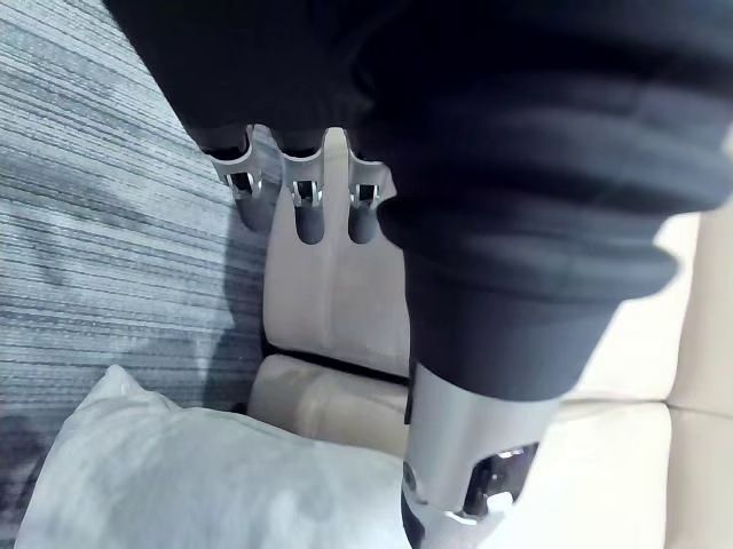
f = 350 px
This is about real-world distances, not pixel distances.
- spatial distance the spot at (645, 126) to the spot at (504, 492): 75 mm
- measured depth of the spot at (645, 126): 47 mm
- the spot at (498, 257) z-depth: 55 mm
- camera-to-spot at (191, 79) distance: 70 mm
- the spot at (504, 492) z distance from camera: 78 mm
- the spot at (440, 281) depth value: 61 mm
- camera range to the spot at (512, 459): 73 mm
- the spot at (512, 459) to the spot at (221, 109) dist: 101 mm
